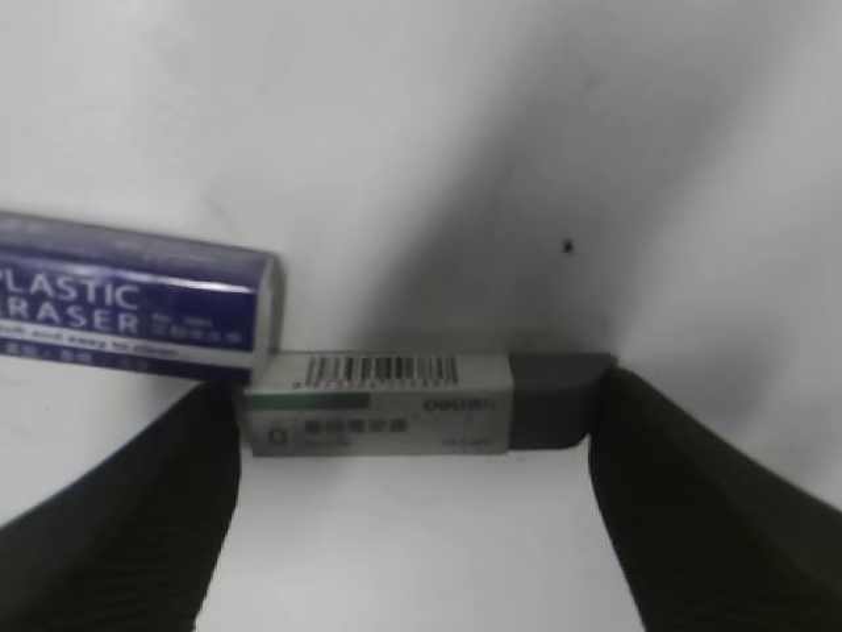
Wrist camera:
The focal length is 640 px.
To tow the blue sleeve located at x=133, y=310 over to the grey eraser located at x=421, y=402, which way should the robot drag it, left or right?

Right.

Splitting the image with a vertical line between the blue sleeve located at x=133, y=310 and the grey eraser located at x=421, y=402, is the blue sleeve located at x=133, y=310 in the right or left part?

Left.

